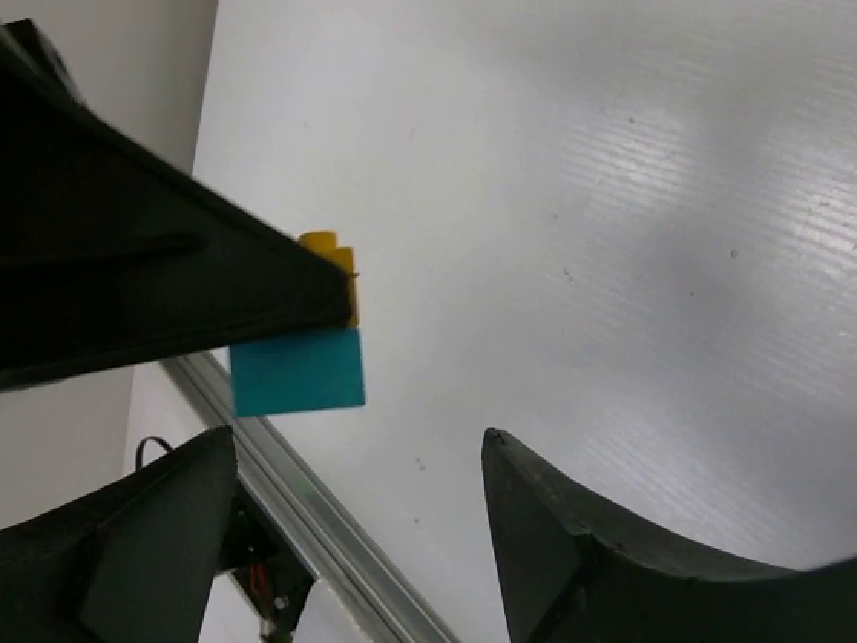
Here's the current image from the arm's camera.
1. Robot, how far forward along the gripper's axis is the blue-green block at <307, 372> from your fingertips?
0.9 cm more.
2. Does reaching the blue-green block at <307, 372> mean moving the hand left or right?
My answer: left.
